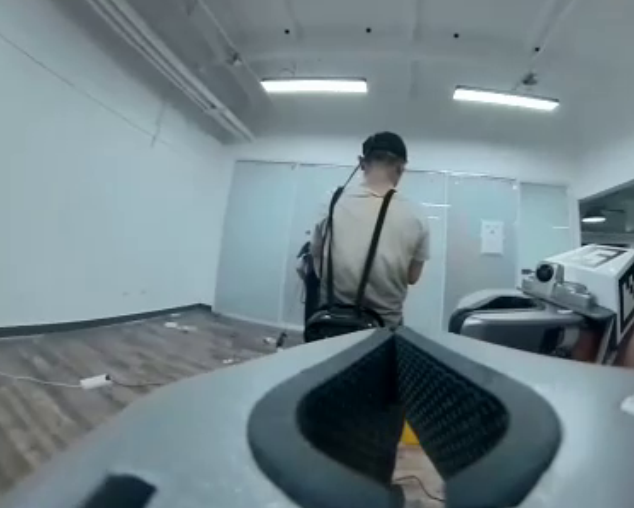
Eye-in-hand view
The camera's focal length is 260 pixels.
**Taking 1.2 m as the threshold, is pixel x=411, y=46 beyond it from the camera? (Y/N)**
Y

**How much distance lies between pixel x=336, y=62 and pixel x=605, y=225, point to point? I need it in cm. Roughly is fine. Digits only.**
521

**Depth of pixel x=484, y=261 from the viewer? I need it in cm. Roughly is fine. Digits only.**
292

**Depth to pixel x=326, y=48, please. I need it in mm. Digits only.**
2654

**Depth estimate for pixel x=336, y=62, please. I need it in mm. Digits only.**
2865

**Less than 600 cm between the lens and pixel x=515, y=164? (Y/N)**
Y

